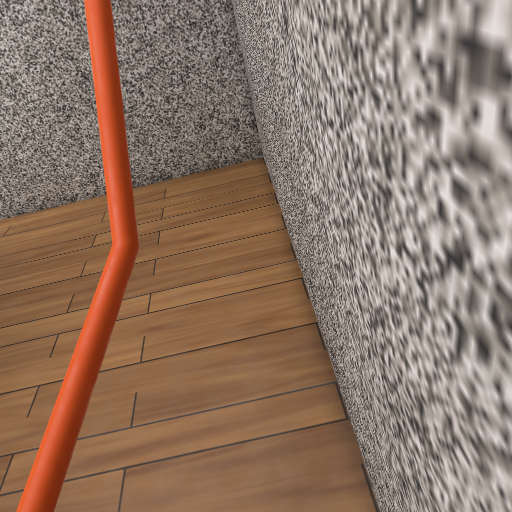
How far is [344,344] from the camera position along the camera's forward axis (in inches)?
19.90

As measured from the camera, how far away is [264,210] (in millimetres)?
1198

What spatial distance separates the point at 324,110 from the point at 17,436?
2.487 feet

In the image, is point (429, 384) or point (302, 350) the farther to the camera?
point (302, 350)

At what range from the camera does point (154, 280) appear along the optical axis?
103.3 centimetres

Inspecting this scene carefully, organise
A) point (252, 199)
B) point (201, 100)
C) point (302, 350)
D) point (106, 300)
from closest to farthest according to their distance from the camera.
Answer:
point (106, 300) → point (302, 350) → point (252, 199) → point (201, 100)

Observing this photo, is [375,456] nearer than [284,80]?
Yes

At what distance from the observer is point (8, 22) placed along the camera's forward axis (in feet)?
3.916

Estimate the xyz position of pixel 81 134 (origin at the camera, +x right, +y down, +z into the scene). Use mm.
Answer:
(-568, -396, 1388)

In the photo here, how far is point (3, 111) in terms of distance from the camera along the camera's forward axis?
1.323 m

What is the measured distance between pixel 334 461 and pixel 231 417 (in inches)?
6.93

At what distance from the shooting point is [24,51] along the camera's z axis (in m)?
1.238

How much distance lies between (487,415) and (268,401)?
572mm

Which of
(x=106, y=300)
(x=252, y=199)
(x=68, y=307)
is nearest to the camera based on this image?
(x=106, y=300)

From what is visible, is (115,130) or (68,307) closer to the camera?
(115,130)

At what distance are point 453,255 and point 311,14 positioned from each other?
0.211 meters

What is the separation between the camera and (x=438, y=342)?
0.189 meters

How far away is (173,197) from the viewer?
138.5 centimetres

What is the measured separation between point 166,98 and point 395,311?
128.1 centimetres

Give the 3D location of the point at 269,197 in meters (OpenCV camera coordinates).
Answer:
(0.040, -0.172, 1.253)

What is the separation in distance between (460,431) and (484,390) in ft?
0.147

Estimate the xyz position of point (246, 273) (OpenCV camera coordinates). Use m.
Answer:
(-0.022, 0.040, 0.981)

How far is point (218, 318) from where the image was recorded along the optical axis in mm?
878
